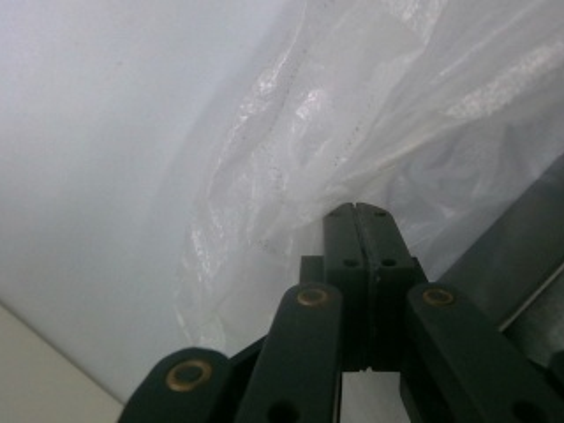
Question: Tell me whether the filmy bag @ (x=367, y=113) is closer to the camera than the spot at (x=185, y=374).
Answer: No.

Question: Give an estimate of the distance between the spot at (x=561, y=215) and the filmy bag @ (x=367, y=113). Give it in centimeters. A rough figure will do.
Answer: 6 centimetres.

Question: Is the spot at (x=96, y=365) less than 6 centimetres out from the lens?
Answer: No.

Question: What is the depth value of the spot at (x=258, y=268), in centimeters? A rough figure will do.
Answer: 11 centimetres.

